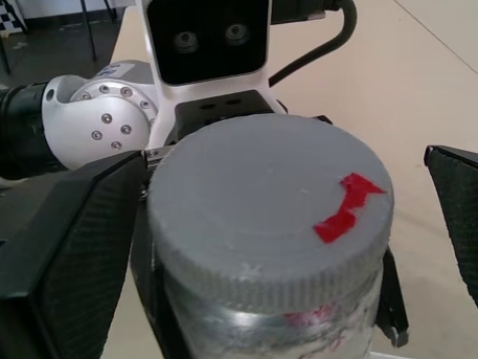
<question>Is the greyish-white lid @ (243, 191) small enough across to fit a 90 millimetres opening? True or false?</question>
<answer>true</answer>
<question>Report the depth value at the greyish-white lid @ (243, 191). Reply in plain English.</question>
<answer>The distance between the lens and the greyish-white lid @ (243, 191) is 76 millimetres.</answer>
